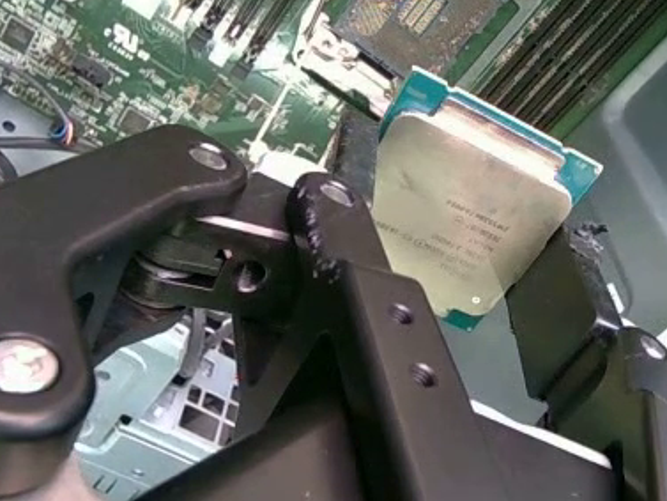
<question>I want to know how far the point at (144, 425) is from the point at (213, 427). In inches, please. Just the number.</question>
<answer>1.4</answer>
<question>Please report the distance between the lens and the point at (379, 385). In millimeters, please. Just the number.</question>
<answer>75</answer>
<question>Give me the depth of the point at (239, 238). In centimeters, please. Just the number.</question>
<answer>10.6</answer>
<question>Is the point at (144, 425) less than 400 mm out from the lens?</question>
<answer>yep</answer>
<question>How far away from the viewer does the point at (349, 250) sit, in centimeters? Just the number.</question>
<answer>9.9</answer>
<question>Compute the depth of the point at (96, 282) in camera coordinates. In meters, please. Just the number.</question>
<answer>0.088</answer>
